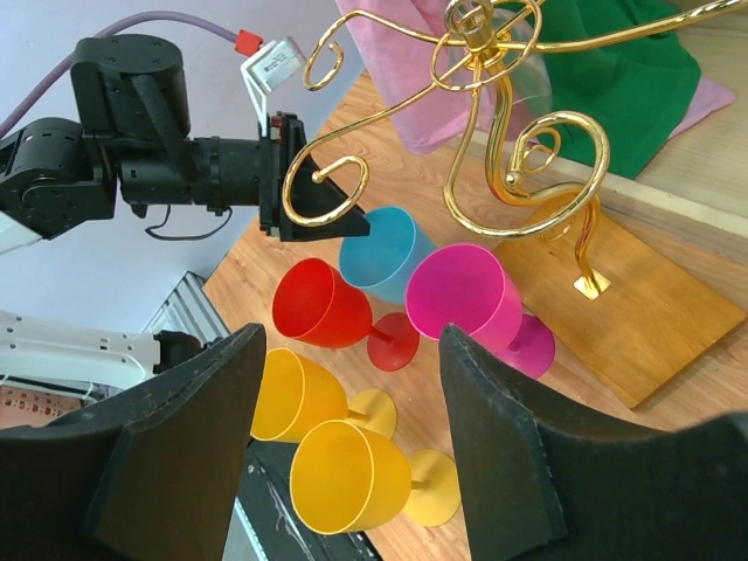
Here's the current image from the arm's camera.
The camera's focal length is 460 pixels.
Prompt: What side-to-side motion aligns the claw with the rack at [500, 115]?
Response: 8.0 cm right

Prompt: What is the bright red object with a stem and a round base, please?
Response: A plastic goblet

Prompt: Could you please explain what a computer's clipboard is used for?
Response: It temporarily holds copied or cut data so that it can be pasted elsewhere.

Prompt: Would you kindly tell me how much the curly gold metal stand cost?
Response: I'm sorry, but I can't tell the price of the gold stand from a photo.

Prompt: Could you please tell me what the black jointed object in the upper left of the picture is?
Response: A robot arm

